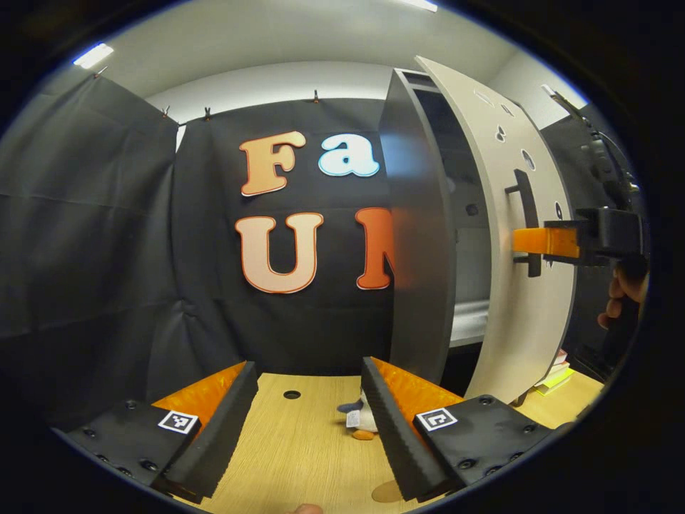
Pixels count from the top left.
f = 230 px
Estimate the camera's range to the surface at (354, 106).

It's about 85.4 centimeters away.

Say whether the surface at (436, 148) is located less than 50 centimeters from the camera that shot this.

yes

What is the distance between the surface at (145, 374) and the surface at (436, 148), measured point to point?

Somewhere around 104.1 centimeters.

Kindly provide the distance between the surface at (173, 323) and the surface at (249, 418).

Approximately 50.4 centimeters.

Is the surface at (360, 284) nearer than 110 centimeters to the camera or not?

yes

